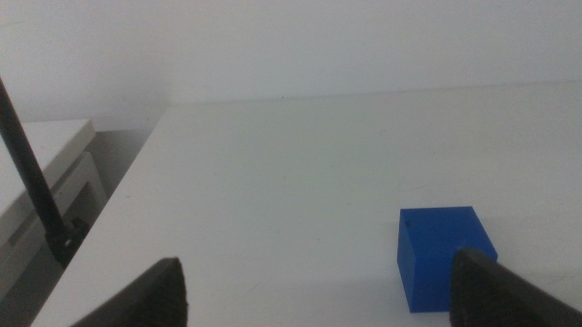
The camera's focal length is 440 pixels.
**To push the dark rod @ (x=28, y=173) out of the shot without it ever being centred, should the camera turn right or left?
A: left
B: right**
B

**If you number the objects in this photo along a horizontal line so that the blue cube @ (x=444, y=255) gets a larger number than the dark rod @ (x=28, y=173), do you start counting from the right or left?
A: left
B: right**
A

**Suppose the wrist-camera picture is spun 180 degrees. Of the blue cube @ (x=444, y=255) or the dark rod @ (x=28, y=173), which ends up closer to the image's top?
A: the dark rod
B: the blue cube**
B

